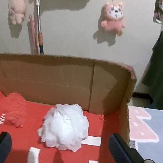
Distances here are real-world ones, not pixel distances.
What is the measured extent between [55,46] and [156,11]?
3.064 feet

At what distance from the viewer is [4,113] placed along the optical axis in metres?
0.30

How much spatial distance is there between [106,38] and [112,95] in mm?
919

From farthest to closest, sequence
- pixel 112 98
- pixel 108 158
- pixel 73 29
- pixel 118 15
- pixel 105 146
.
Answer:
1. pixel 73 29
2. pixel 118 15
3. pixel 112 98
4. pixel 105 146
5. pixel 108 158

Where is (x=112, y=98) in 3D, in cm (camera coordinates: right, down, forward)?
(6.7, 3.4, 28.7)

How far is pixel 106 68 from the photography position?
9.82 inches

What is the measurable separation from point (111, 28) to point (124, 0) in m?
0.26

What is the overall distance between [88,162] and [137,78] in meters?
1.20

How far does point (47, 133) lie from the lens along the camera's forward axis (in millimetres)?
227

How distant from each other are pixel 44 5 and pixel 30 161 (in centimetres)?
109.2

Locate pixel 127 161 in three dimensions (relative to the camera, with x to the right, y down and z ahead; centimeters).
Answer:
(3.2, 5.1, 7.6)

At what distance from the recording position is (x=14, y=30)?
3.692 ft

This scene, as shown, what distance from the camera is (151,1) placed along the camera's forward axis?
2.763 ft

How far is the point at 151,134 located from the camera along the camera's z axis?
0.927 ft

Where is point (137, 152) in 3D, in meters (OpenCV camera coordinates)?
(0.041, 0.047, 0.081)

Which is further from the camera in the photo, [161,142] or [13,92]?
[13,92]

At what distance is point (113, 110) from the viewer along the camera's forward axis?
307mm

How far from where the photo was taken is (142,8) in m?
0.89

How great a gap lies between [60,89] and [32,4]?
99.8 cm

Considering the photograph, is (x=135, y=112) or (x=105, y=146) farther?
(x=135, y=112)

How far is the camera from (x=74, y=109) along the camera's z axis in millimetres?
248

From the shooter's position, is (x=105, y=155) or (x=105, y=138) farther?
(x=105, y=138)

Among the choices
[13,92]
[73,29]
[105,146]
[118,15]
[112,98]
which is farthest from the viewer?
[73,29]
